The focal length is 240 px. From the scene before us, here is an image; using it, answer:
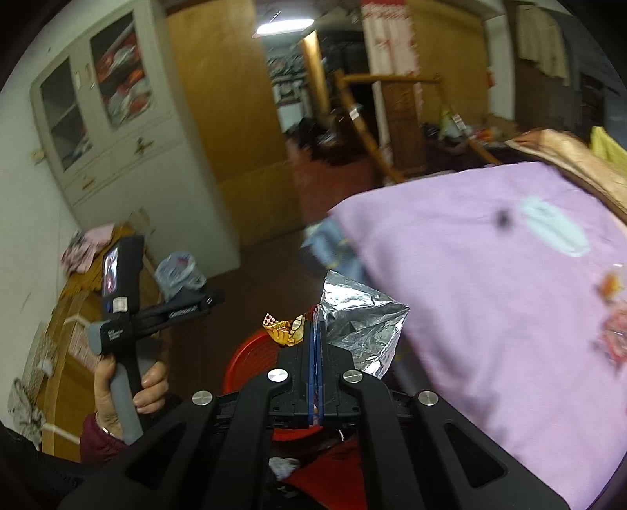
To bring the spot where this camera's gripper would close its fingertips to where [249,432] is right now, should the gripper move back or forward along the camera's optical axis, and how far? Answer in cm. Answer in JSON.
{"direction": "back", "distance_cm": 7.6}

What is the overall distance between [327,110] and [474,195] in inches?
137.46

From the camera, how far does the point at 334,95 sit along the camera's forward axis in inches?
116.37

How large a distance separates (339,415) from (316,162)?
339.0 centimetres

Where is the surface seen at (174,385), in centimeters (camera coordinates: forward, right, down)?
(91.8, -68.7, 57.5)

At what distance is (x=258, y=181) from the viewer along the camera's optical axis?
154.3cm

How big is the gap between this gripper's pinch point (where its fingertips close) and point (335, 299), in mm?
23

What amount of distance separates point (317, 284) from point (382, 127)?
1265mm

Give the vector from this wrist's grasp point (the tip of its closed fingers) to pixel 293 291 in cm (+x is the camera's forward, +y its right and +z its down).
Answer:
(116.1, -12.0, 9.3)

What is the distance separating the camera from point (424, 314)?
0.195 metres

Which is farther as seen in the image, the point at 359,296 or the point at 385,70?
the point at 385,70

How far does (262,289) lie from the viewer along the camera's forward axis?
1327 millimetres

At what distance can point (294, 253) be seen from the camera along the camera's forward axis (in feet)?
5.061

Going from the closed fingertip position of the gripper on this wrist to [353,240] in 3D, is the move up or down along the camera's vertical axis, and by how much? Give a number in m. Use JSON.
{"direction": "up", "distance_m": 0.067}

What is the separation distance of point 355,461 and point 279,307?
0.979m

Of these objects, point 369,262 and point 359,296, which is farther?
point 369,262

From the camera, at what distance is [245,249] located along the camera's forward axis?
5.389ft

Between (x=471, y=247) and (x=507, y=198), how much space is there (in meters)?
0.180

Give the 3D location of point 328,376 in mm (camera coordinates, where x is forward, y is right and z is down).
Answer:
(84, 5, 41)

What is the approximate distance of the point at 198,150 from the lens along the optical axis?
3.622 ft

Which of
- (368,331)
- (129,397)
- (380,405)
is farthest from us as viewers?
(129,397)

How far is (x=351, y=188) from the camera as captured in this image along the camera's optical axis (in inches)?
91.07

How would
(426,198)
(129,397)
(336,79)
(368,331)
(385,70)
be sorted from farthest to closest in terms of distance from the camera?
1. (385,70)
2. (336,79)
3. (426,198)
4. (129,397)
5. (368,331)

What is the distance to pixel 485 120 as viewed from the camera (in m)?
1.636

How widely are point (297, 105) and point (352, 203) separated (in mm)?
4391

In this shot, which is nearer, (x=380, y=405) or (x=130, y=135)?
(x=380, y=405)

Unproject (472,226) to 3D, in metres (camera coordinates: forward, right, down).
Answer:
(0.262, 0.203, -0.053)
